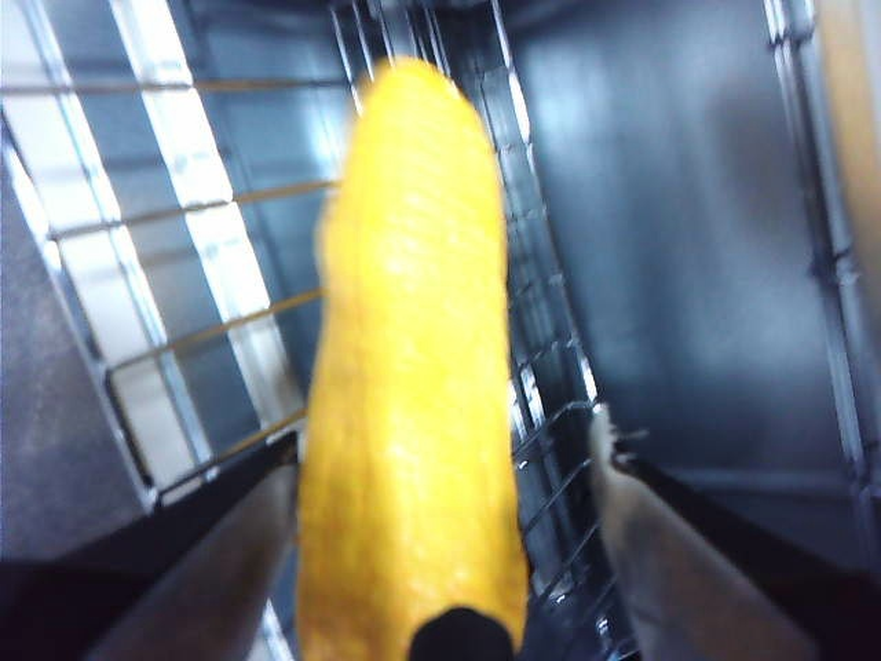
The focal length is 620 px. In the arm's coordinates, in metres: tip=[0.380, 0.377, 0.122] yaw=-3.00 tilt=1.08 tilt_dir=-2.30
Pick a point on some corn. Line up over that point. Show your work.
Corn: pixel (406, 400)
Where the gripper would land: (450, 448)
Error right in the image ≈ -0.022 m
Error up in the image ≈ 0.008 m
Image right, in the arm's axes = (cos(yaw), sin(yaw)) = (cos(-3.00), sin(-3.00)) = (-0.990, -0.141)
Image up, in the arm's axes = (-sin(yaw), cos(yaw)) = (0.141, -0.990)
Move = error right · image right + error up · image up = -0.022 · (-0.990, -0.141) + 0.008 · (0.141, -0.990) = (0.023, -0.005) m
New position = tip + move = (0.380, 0.377) + (0.023, -0.005) = (0.403, 0.372) m
Distance to move = √(0.023² + (-0.005)²) = 0.024 m
Lined up already (within 0.02 m)? 0.024 ≥ 0.02, so no
